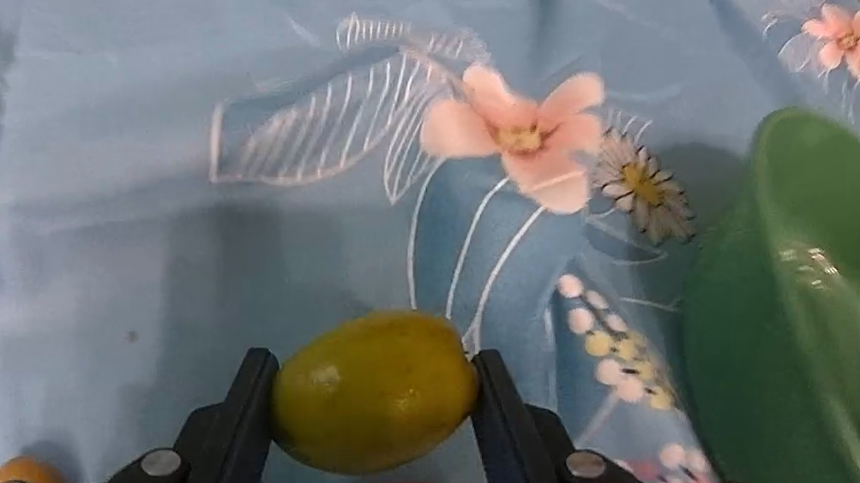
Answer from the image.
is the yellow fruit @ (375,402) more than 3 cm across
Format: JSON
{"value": true}
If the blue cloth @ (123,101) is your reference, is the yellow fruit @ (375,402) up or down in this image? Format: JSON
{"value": "down"}
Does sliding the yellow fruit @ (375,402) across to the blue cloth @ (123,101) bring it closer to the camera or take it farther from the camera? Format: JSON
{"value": "farther"}
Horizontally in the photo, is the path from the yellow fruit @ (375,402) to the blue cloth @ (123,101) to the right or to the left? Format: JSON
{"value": "left"}
